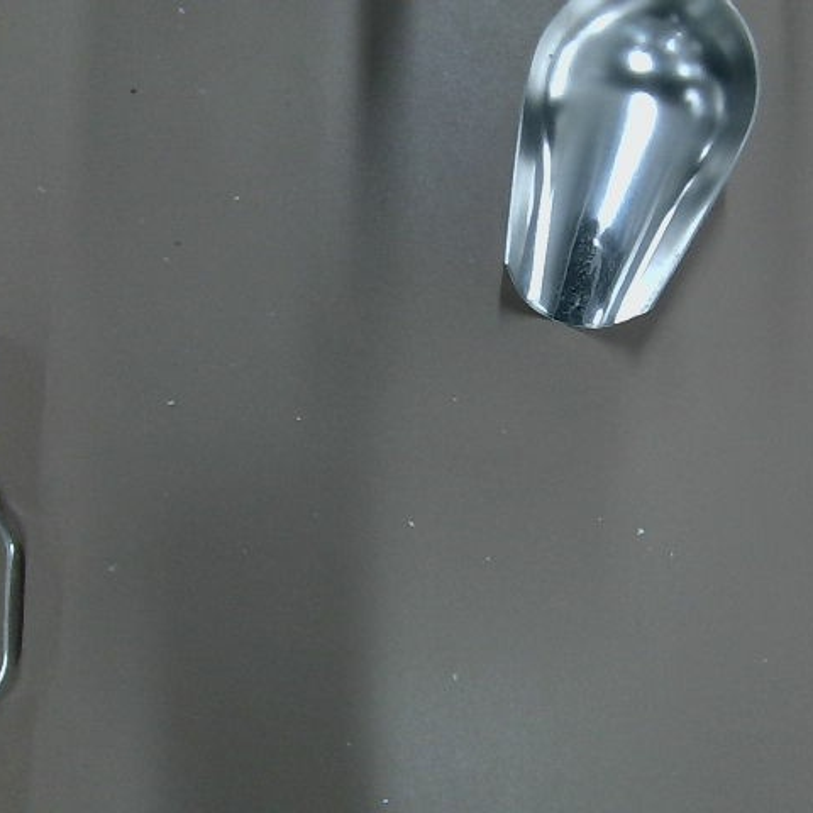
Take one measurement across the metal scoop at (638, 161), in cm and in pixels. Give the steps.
Real span ≈ 9.3 cm
Edges: (517, 146), (729, 173)
Apparent span = √((729 − 517)² + (173 − 146)²) = 214 px
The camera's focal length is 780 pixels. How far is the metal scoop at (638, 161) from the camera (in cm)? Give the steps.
Distance = focal length × real span ÷ apparent span = 780 × 9.3 ÷ 214 = 33.9 cm
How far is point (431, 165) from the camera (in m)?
0.36
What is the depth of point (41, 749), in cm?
33.3
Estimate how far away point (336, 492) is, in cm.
34.9
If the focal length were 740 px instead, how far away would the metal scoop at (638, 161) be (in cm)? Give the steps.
Distance = focal length × real span ÷ apparent span = 740 × 9.3 ÷ 214 = 32.2 cm
